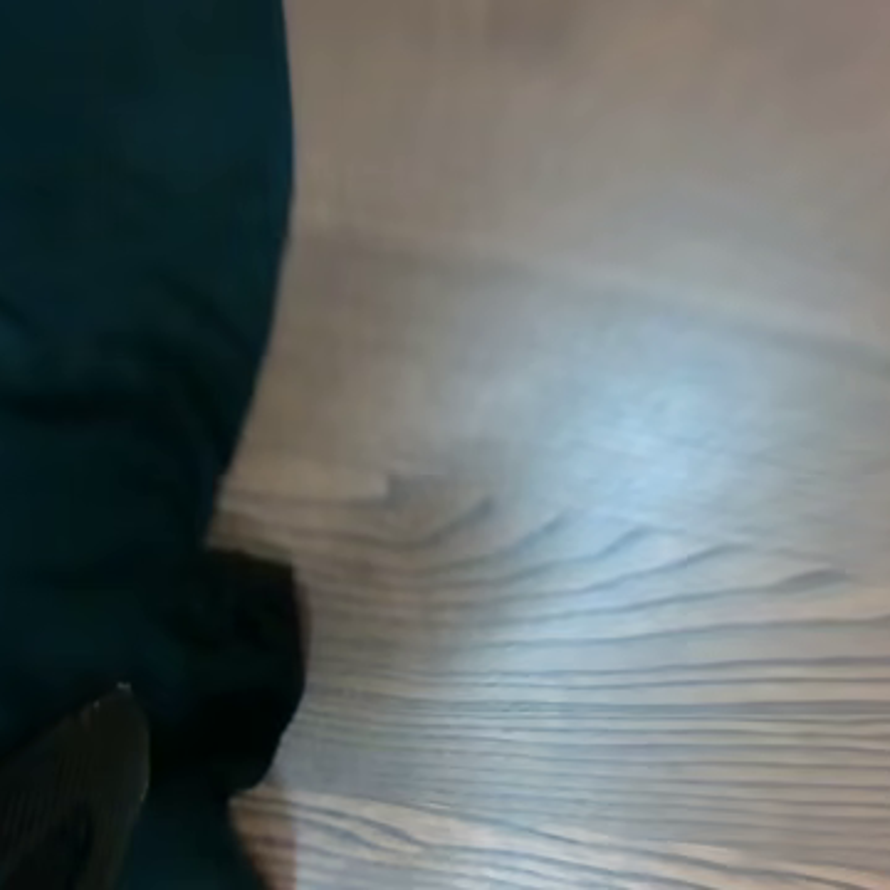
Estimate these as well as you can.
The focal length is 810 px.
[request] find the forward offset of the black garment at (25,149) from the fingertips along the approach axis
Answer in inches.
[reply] around 8.6 inches
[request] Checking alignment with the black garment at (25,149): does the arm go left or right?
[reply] left
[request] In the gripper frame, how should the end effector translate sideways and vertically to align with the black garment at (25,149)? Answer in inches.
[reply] 6.8 inches to the left / 1.7 inches up
